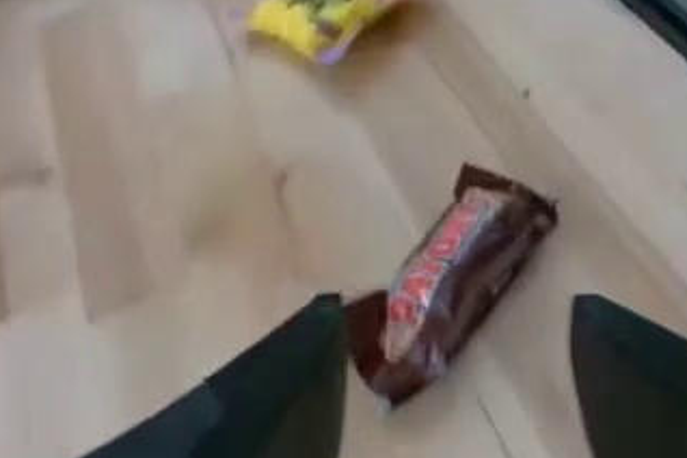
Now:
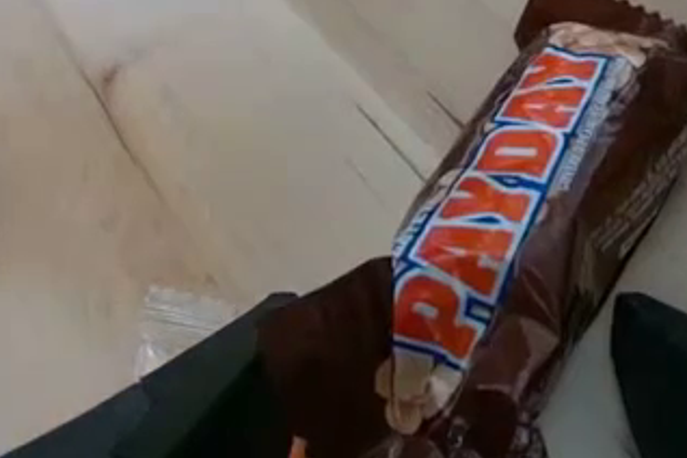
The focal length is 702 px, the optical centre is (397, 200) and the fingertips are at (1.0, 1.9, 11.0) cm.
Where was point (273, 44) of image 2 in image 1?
[361, 172]
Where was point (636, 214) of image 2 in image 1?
[492, 271]
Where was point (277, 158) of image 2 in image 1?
[352, 230]
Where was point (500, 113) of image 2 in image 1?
[441, 224]
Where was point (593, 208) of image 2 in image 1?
[470, 272]
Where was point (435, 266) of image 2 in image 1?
[405, 293]
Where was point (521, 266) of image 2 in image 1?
[437, 295]
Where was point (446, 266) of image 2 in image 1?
[409, 293]
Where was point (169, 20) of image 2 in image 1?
[315, 152]
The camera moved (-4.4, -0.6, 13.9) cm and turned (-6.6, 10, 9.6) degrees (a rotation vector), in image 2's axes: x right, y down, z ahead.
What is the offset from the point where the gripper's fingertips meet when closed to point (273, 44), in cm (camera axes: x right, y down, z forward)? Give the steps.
Match in image 1: (361, 172)
Lens distortion: small
Corrected for the turn = (361, 172) rotated by (6.6, -10, -9.6) degrees = (224, 106)
Parallax in y = 106 - 44 = 62 px
Pixels from centre = 106 - 200 = -94 px
Depth = (focal length * move down - pixels from centre * move ahead) / parallax = (702 * (-0.6) - (-94) * 13.9) / 62 = (-421.2 - (-1306.6)) / 62 = 885.4 / 62 = 14.3 cm
Right of the camera = (x - centre x) * depth / focal length = (273 - 397) * 14.3 / 702 = -2.5 cm
Down from the camera = (y - centre y) * depth / focal length = (44 - 200) * 14.3 / 702 = -3.2 cm
From the fingertips = (right, down, depth) - fingertips = (-2.5, -3.2, 14.3) - (1.0, 1.9, 11.0) = (-3.5, -5.1, 3.3) cm
Is that point where the fingertips would close? no
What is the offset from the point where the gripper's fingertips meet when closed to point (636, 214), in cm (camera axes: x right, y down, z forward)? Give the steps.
Match in image 1: (492, 271)
Lens distortion: small
Corrected for the turn = (492, 271) rotated by (6.6, -10, -9.6) degrees = (373, 183)
Parallax in x = 373 - 636 = -263 px
Pixels from centre = 373 - 397 = -24 px
Depth = (focal length * move right - pixels from centre * move ahead) / parallax = (702 * (-4.4) - (-24) * 13.9) / (-263) = (-3088.8 - (-333.6)) / (-263) = -2755.2 / (-263) = 10.5 cm
Right of the camera = (x - centre x) * depth / focal length = (636 - 397) * 10.5 / 702 = 3.6 cm
Down from the camera = (y - centre y) * depth / focal length = (214 - 200) * 10.5 / 702 = 0.2 cm
From the fingertips = (right, down, depth) - fingertips = (3.6, 0.2, 10.5) - (1.0, 1.9, 11.0) = (2.6, -1.7, -0.5) cm
Is that point where the fingertips would close? maybe
